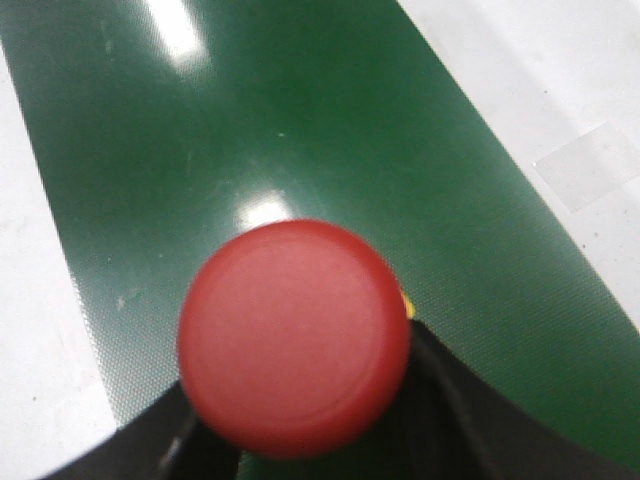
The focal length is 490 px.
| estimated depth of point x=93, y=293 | 0.161 metres |
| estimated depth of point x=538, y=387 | 0.142 metres |
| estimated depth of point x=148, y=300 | 0.159 metres |
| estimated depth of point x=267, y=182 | 0.171 metres |
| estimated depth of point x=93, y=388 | 0.221 metres |
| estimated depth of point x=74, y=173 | 0.178 metres |
